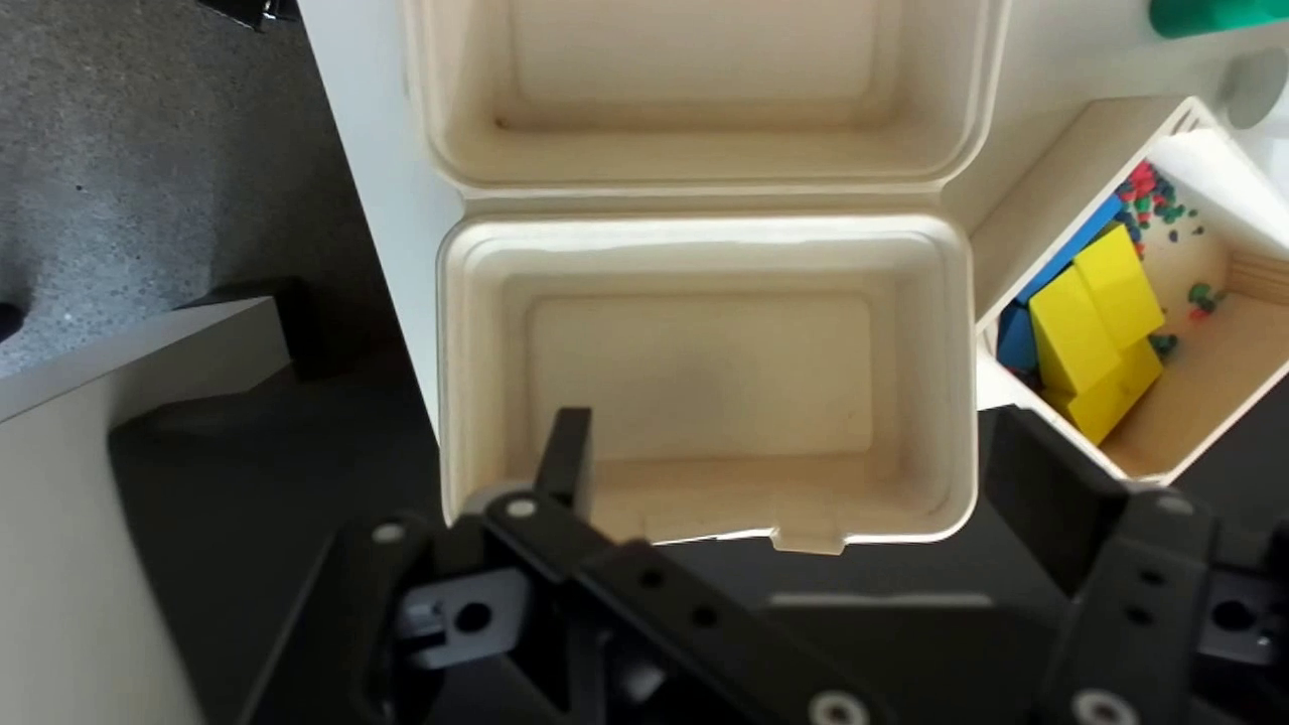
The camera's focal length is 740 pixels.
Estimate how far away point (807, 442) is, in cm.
35.1
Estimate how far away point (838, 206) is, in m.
0.298
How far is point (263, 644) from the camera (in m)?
0.732
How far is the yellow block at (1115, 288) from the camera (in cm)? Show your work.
Physical size ≈ 3.0 cm
Endpoints: (1093, 301), (1144, 274)
Size in pixels = sqrt((1144 - 1093)^2 + (301 - 274)^2) = 58 px
Distance = focal length * physical size / size in pixels = 740 * 3.0 / 58 = 38.3 cm
